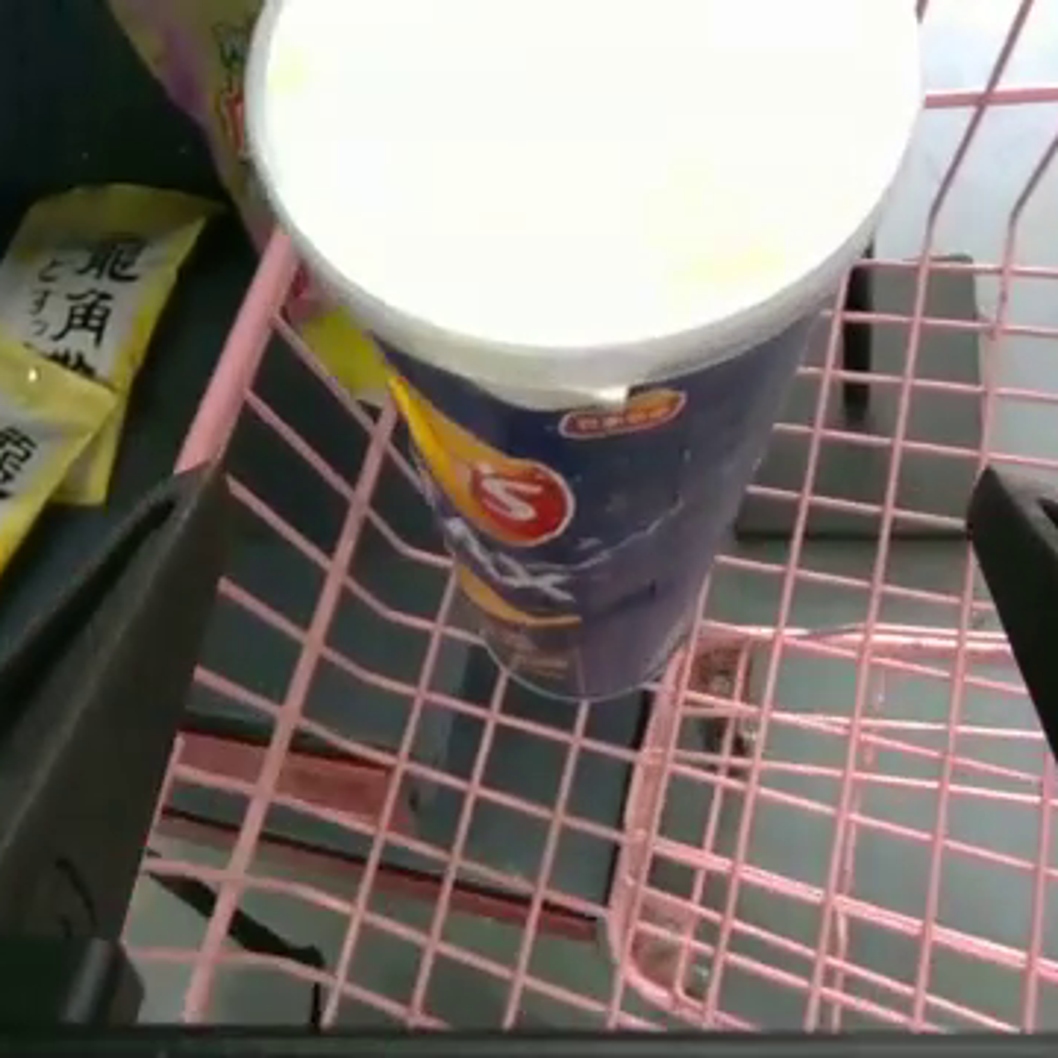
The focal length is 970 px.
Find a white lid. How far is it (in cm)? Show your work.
Location: (574, 174)
Endpoints: (274, 202), (880, 202)
Apparent span = 880 - 274 = 606 px
True span ~ 6.1 cm
Depth = focal length * true span / apparent span = 970 * 6.1 / 606 = 9.8 cm
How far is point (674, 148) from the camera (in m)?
0.099
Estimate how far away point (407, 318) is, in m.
0.095
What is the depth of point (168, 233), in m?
0.529
